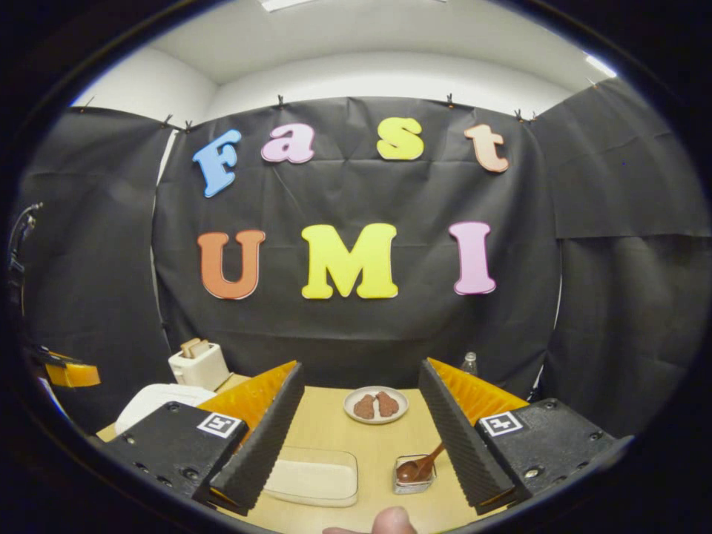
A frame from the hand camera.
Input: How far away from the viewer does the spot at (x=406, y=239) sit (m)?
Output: 0.858 m
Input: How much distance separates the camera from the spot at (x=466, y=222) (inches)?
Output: 32.9 in
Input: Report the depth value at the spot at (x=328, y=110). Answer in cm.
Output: 87.0 cm
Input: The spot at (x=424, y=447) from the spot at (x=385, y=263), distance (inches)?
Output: 27.3 in
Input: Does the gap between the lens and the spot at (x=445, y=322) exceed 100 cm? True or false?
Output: false
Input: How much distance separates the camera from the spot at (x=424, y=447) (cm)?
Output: 41.3 cm
